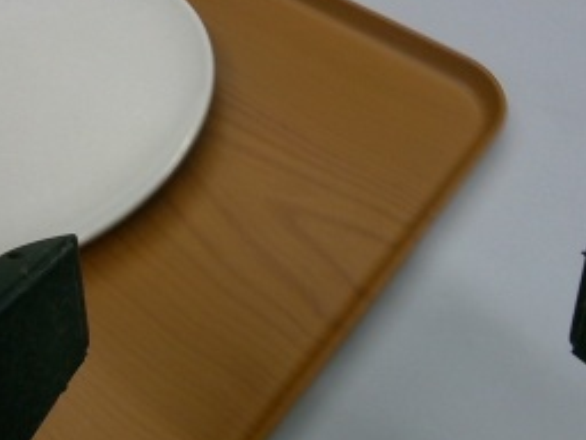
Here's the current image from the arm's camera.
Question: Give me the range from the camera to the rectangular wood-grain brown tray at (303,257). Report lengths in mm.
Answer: 213 millimeters.

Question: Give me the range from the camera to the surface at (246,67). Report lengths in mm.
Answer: 269 millimeters.

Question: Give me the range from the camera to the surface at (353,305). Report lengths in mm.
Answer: 202 millimeters.

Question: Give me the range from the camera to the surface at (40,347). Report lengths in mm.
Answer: 75 millimeters.

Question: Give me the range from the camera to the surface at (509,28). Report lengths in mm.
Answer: 284 millimeters.

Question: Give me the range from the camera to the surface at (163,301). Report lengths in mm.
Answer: 204 millimeters.

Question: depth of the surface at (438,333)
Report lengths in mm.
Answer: 200 millimeters.

